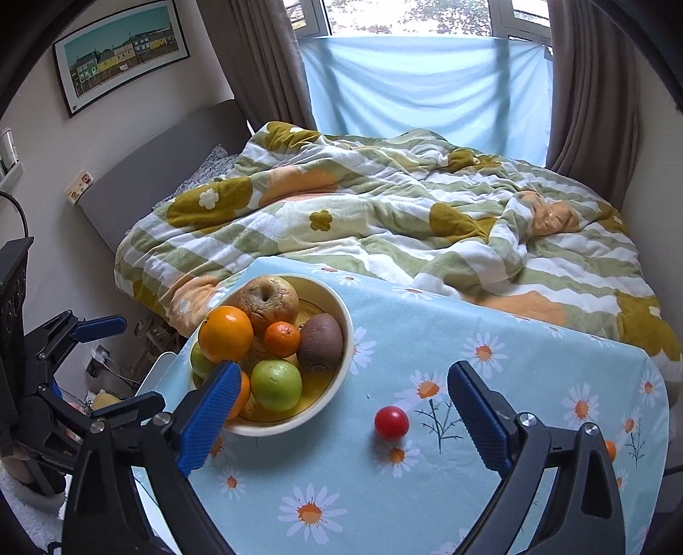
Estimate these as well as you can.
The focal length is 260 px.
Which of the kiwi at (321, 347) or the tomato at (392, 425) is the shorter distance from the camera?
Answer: The tomato.
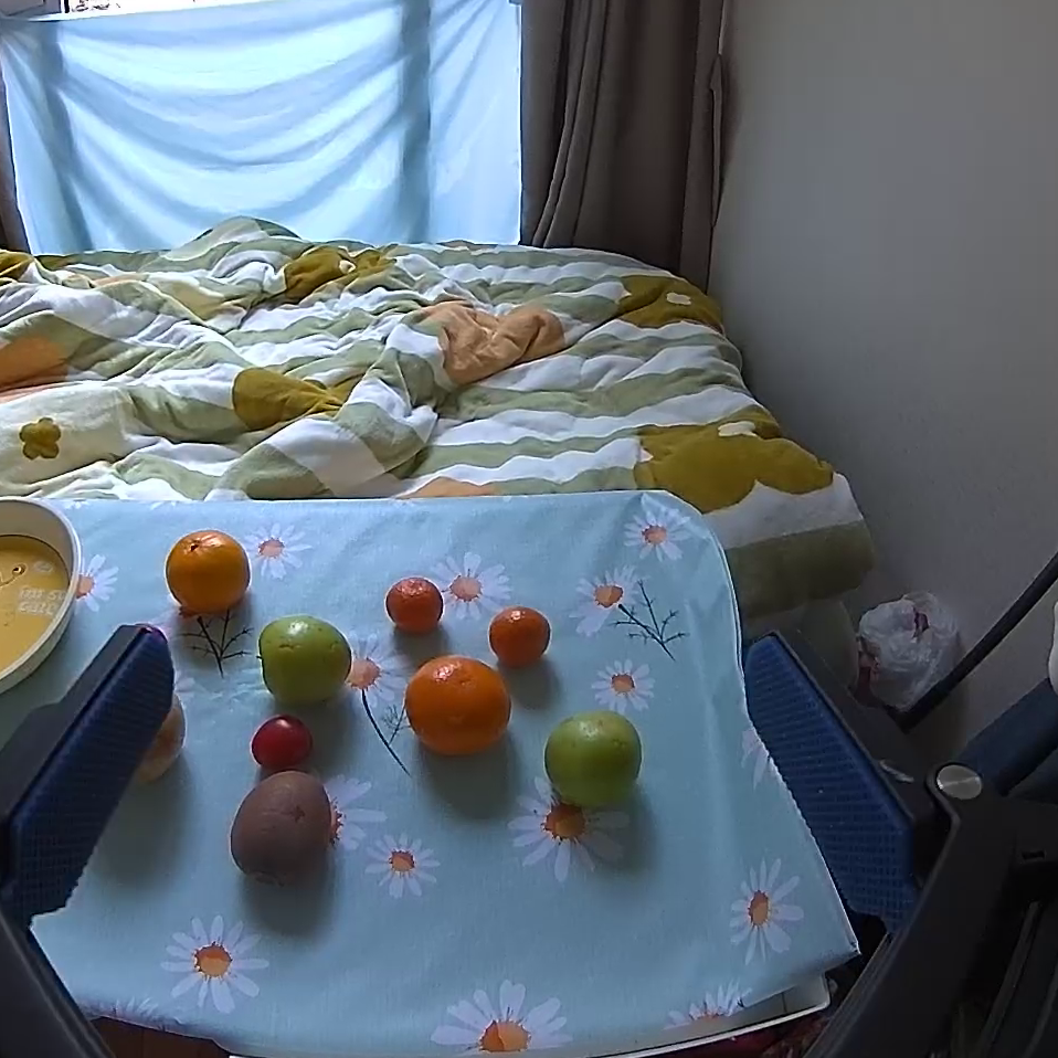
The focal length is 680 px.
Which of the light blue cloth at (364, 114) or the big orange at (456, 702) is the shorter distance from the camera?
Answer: The big orange.
